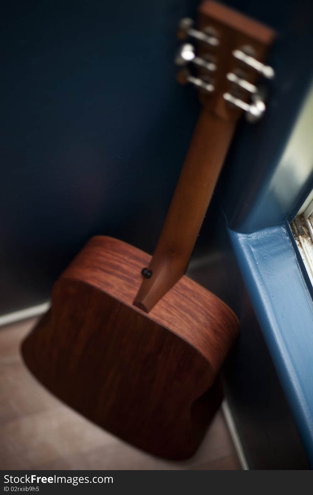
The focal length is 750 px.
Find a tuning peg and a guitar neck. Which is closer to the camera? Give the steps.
Tuning peg: at (196, 33), depth ≈ 76.6 cm
Guitar neck: at (187, 207), depth ≈ 94.2 cm
Comparison: 76.6 < 94.2
Answer: tuning peg
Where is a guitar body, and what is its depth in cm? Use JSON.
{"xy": [132, 351], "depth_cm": 108.1}
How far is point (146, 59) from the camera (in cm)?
89.3
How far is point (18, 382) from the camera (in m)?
1.362
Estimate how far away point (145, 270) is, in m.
1.042
